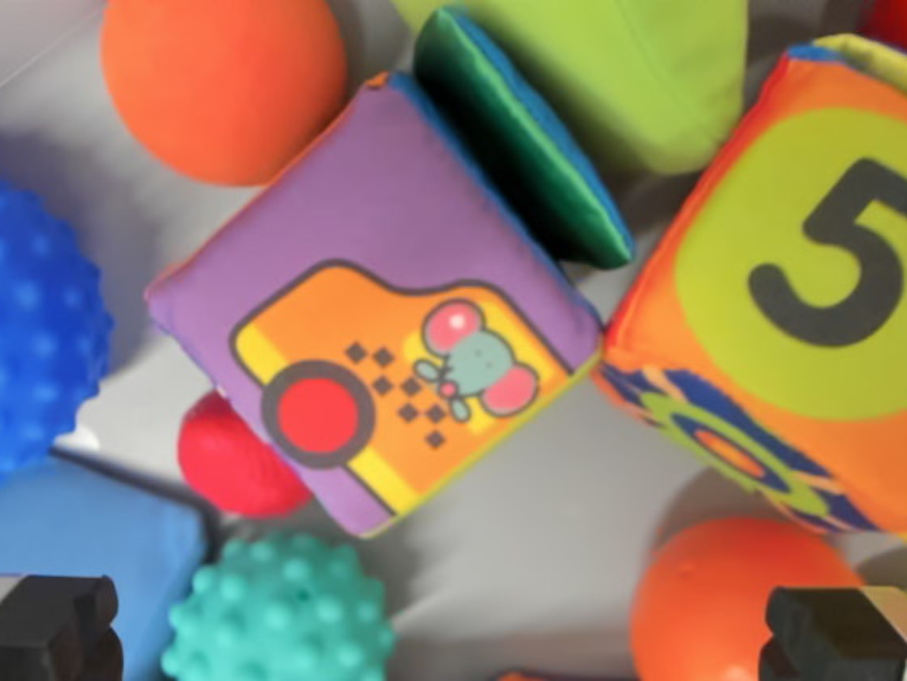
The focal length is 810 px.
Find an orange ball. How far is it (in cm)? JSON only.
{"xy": [223, 87], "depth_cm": 18.8}
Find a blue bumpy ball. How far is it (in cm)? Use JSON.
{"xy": [16, 317], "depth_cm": 19.6}
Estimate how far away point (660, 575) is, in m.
0.25
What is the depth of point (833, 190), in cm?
16.5
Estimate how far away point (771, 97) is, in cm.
17.3
